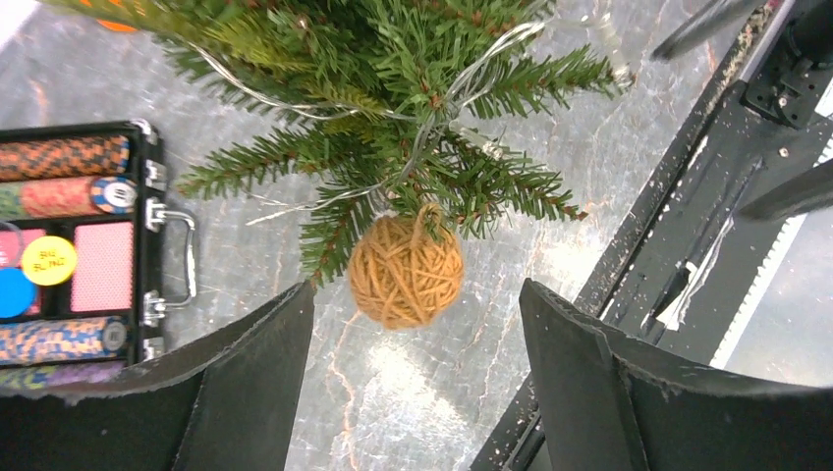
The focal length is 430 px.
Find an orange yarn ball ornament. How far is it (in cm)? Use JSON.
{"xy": [405, 273], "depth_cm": 18.1}
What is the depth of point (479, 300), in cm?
44.1
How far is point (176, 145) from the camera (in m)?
0.471
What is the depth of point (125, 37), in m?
0.491
